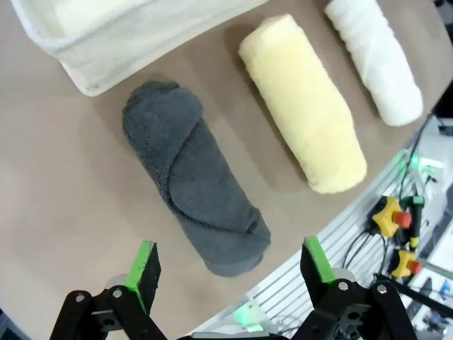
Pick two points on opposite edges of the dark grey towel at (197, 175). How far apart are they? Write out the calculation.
True size ≈ 6.9 cm
Edge pixels: (162, 197), (225, 160)
Size in the image = √((225 - 162)² + (197 - 160)²) = 73 px
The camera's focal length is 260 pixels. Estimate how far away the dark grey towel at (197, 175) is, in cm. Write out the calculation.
Distance from the camera = focal length × true size / size in the image = 260 × 6.9 / 73 = 24.6 cm
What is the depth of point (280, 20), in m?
0.235
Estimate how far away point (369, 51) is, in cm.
29.6
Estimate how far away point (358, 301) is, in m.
0.088
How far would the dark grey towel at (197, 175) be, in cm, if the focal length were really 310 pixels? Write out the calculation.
Distance from the camera = focal length × true size / size in the image = 310 × 6.9 / 73 = 29.3 cm
